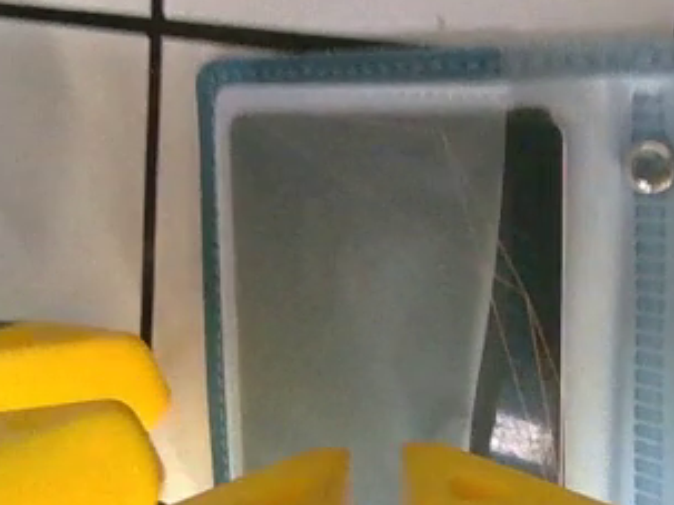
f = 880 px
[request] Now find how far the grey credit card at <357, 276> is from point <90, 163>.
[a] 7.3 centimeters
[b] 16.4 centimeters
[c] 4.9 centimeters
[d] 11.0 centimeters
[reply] [a] 7.3 centimeters
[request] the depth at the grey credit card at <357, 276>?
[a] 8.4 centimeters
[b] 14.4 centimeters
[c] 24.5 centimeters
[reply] [b] 14.4 centimeters
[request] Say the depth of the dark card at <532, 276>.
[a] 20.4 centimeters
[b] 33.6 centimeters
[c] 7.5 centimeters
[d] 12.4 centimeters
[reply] [d] 12.4 centimeters
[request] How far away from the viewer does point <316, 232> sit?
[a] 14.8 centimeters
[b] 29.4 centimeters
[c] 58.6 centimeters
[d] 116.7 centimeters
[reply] [a] 14.8 centimeters
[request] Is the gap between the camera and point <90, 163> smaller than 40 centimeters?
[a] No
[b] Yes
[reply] [b] Yes
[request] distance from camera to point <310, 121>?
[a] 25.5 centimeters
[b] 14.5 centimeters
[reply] [b] 14.5 centimeters
